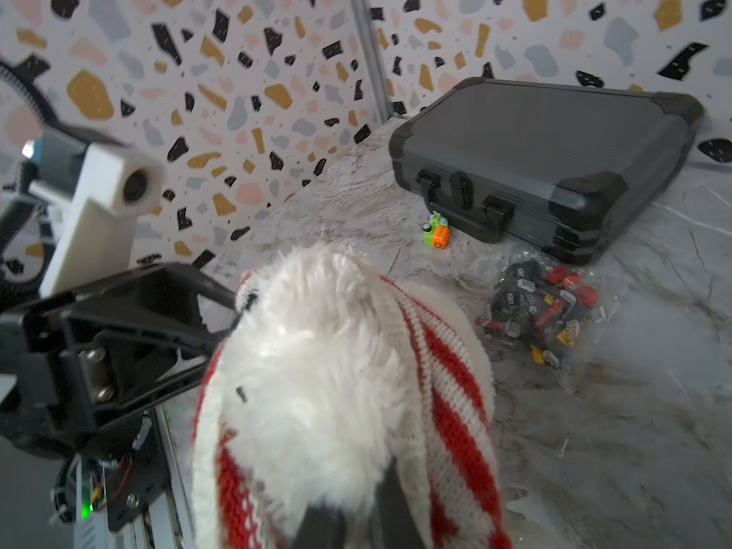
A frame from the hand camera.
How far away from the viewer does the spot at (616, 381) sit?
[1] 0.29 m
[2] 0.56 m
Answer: 1
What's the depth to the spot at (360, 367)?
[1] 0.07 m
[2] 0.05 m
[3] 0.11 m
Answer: 1
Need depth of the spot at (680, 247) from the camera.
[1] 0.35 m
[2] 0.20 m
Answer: 1
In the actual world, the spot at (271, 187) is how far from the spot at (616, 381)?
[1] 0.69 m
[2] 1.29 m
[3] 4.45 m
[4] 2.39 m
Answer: 1
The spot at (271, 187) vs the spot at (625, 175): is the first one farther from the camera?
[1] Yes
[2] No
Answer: 1
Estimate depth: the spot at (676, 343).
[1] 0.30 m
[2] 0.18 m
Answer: 1
